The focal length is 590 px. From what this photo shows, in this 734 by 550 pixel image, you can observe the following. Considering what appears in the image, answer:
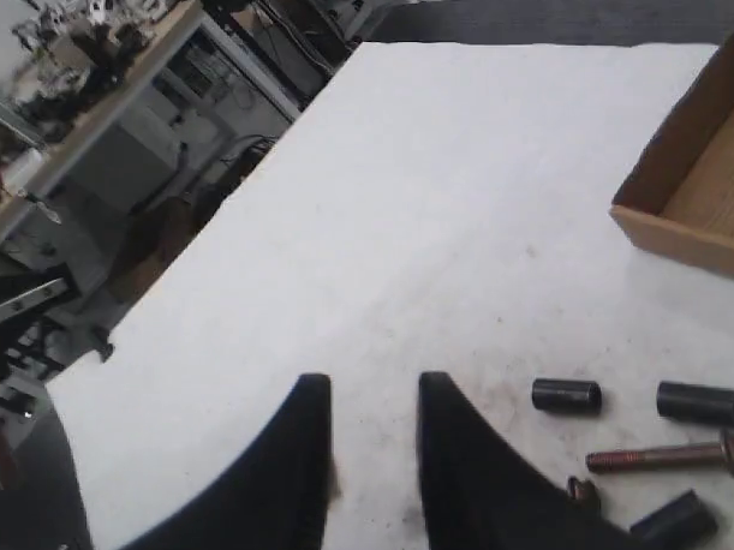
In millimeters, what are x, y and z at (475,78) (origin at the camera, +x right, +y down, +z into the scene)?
(107, -195, 577)

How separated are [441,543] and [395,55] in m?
0.691

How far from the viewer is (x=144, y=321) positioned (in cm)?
71.5

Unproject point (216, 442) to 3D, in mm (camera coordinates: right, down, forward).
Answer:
(-126, 141, 506)

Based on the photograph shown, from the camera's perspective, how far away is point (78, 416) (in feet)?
2.228

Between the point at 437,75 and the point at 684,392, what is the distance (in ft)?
1.438

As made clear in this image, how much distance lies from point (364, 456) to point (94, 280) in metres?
2.811

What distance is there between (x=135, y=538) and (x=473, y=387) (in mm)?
320

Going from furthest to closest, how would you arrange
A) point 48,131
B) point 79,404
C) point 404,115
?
point 48,131 > point 79,404 > point 404,115

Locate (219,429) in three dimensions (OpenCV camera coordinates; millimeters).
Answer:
(-126, 131, 513)

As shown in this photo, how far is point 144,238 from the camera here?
2.218m

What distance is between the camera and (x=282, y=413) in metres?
0.098

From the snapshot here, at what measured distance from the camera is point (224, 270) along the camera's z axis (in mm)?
669

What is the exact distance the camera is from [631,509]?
29.0 cm

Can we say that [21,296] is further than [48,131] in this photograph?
No

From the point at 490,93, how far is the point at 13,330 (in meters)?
0.435

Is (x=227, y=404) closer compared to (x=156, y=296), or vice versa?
(x=227, y=404)

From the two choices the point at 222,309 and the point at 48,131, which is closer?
the point at 222,309

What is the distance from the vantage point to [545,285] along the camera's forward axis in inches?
15.39

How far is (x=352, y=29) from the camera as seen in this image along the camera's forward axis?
2.654 meters

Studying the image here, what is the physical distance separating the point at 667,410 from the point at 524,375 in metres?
0.086

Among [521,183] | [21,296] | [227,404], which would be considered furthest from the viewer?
[227,404]

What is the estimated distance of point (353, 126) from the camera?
2.220 ft
